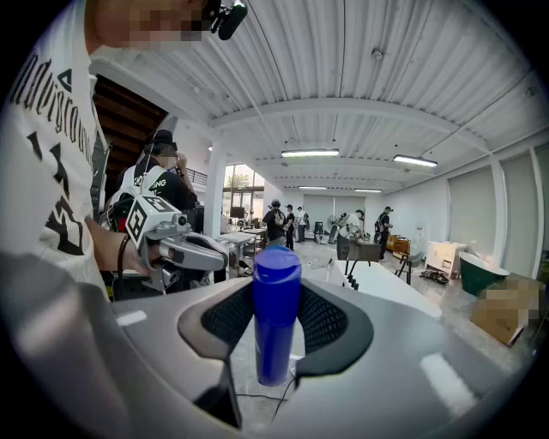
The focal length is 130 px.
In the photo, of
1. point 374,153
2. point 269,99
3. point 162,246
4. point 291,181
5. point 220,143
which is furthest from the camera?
point 291,181

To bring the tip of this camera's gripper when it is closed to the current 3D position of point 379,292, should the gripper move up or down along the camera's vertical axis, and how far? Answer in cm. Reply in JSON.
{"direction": "down", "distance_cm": 69.1}

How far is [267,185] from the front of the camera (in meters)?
5.43

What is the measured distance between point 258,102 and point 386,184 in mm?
5578

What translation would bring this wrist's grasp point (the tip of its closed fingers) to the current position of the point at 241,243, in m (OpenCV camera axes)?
(-0.648, 0.462, 2.226)

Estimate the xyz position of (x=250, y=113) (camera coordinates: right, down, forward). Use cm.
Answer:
(-41.1, -159.2, 167.1)

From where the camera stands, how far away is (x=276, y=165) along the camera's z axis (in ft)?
11.85

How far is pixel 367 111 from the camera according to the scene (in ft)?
4.07

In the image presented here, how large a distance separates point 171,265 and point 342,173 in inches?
200.79

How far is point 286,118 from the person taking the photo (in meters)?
1.91

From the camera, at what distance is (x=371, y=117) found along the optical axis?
1.50 meters

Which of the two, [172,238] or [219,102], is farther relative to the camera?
[219,102]

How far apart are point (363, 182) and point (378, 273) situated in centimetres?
451.4

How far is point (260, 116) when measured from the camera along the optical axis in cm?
160.6

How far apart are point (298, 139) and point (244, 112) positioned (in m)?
1.28

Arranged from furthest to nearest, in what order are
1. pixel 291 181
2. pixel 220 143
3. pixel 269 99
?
pixel 291 181 → pixel 220 143 → pixel 269 99

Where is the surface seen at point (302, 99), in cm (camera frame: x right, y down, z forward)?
(36.3, -164.5, 143.9)

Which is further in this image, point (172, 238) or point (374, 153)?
point (374, 153)

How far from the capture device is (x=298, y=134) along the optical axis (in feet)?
7.65

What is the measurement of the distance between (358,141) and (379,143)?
48.6cm

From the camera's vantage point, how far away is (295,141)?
259.4 cm

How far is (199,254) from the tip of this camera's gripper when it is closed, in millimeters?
115

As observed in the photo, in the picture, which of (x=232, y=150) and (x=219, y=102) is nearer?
(x=219, y=102)

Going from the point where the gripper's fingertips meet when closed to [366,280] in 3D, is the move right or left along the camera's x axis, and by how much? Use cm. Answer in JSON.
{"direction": "right", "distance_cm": 104.5}

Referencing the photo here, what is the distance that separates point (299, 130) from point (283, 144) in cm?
63.1

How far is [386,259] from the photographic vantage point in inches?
136.95

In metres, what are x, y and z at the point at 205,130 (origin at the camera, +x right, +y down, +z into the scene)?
(-1.222, -1.472, 1.817)
